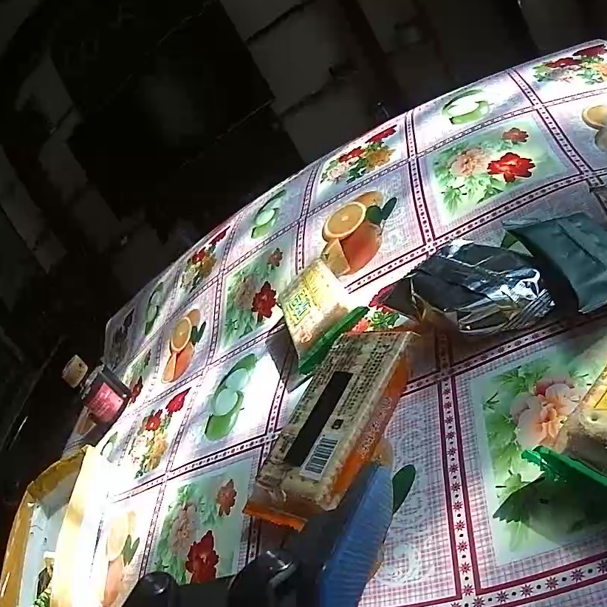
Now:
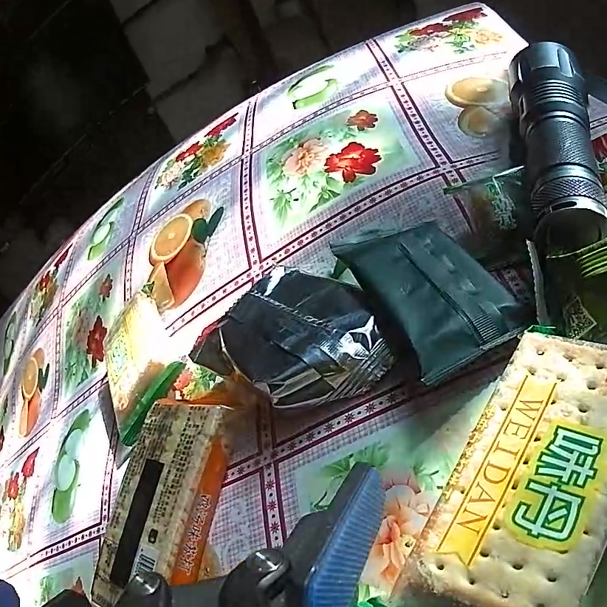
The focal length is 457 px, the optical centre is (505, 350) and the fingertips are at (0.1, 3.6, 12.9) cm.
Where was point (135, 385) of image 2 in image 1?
[320, 323]
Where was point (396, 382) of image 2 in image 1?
[556, 319]
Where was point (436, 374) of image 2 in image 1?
[590, 307]
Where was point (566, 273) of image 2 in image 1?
out of view
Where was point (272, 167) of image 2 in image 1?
[439, 169]
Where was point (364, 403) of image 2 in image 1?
[530, 333]
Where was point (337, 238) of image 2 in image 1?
[504, 222]
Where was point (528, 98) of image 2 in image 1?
out of view
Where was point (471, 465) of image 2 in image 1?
out of view
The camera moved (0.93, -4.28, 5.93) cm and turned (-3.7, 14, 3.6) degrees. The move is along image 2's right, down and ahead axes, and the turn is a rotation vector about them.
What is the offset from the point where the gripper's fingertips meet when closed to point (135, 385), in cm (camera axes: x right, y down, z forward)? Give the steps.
Same point in image 1: (320, 323)
Lens distortion: too large to triangulate
Estimated depth ≈ 18.1 cm
Right of the camera ≈ -19.5 cm
Down from the camera ≈ 1.8 cm
From the fingertips = (right, down, depth) - fingertips = (-19.5, 1.8, 18.1) - (0.1, 3.6, 12.9) = (-19.6, -1.8, 5.2) cm
Between the fingers? no
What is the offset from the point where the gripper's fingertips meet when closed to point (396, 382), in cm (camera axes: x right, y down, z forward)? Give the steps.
Same point in image 1: (556, 319)
Lens distortion: small
Without the rotation = (556, 319) rotated by (3.7, -14, -3.6) degrees = (441, 289)
Disparity in y = 289 - 382 = -93 px
Pixels from centre = 289 - 350 = -61 px
Depth = (focal length × move down - pixels from centre × move ahead) / disparity = (457 × (-4.28) - (-61) × 5.93) / (-93) = (-1955.96 - (-361.73)) / (-93) = -1594.23 / (-93) = 17.1 cm
Right of the camera = (x - centre x) × depth / focal length = (396 - 505) × 17.1 / 457 = -4.1 cm
Down from the camera = (y - centre y) × depth / focal length = (382 - 350) × 17.1 / 457 = 1.2 cm
From the fingertips = (right, down, depth) - fingertips = (-4.1, 1.2, 17.1) - (0.1, 3.6, 12.9) = (-4.2, -2.4, 4.2) cm
Between the fingers? no
